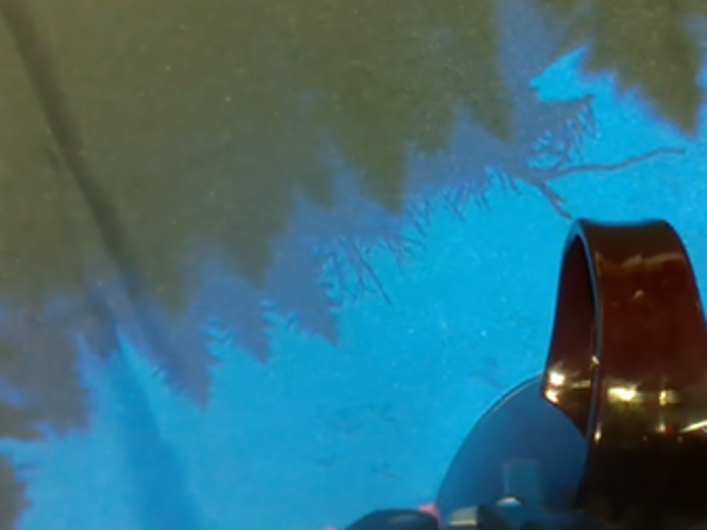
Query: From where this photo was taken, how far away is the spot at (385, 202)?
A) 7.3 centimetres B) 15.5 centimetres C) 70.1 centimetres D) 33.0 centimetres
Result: D
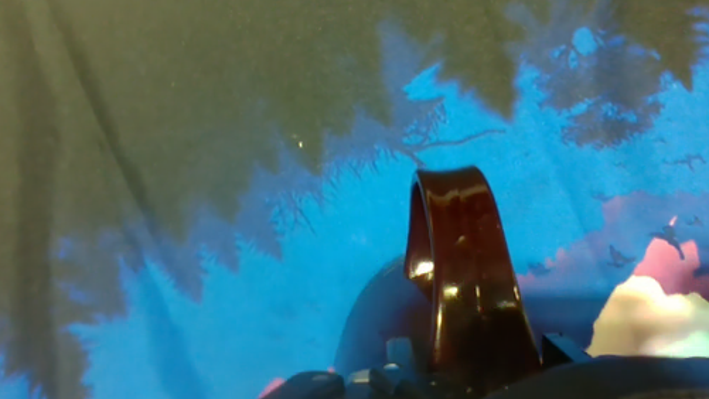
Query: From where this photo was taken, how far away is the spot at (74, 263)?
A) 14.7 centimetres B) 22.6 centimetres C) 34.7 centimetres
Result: C
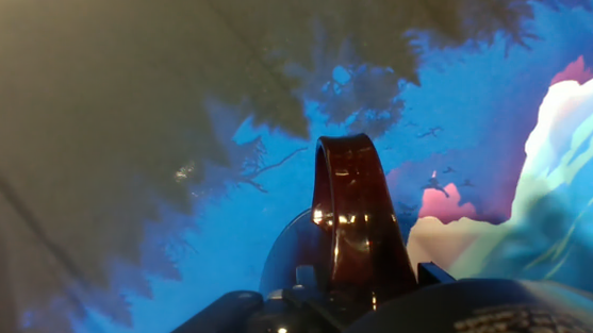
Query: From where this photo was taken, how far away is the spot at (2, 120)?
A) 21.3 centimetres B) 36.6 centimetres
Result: B
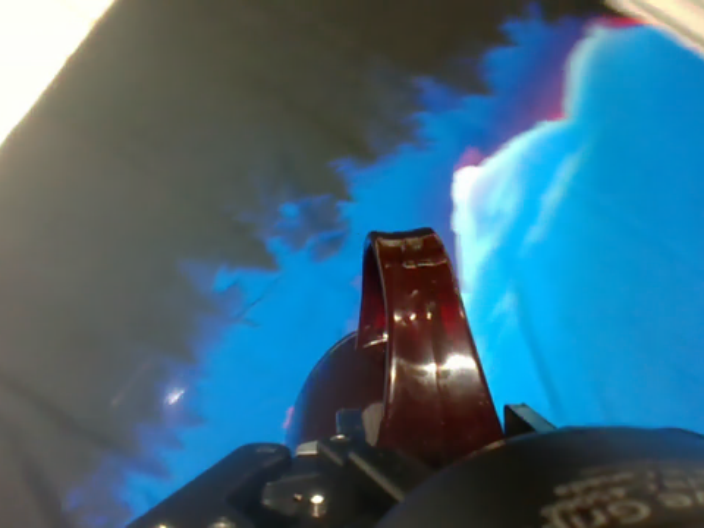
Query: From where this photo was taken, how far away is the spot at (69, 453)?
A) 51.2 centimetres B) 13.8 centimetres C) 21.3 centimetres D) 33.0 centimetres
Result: A
